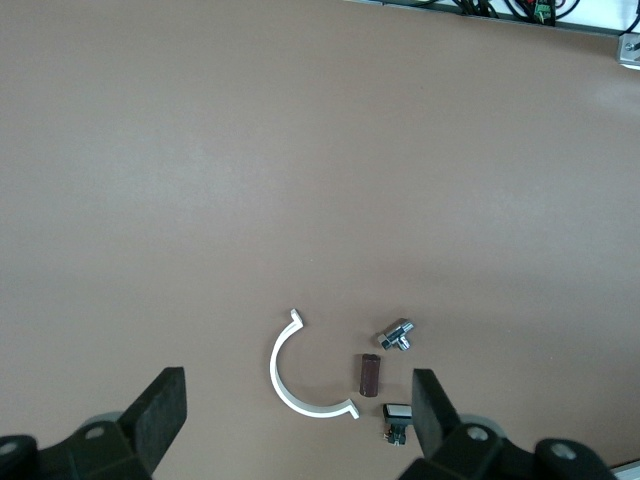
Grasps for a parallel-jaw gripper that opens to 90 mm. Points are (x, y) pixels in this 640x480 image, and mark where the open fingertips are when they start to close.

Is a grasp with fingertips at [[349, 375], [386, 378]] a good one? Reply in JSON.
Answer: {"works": true}

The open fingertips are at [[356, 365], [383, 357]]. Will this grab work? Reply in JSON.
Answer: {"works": true}

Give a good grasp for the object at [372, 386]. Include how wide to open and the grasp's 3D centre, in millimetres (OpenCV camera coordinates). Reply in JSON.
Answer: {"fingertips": [[354, 371], [383, 374]], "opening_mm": 48, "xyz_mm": [74, 209, 626]}

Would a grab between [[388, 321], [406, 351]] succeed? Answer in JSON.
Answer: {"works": true}

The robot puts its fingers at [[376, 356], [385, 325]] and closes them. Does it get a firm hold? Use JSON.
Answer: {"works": false, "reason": "blocked"}

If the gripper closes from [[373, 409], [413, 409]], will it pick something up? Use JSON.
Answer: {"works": true}

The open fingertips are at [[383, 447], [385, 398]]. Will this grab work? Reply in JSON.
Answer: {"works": true}

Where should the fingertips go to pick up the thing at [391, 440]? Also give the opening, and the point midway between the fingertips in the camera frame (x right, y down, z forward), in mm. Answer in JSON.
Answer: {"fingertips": [[373, 420], [414, 420]], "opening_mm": 69, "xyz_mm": [116, 288, 631]}

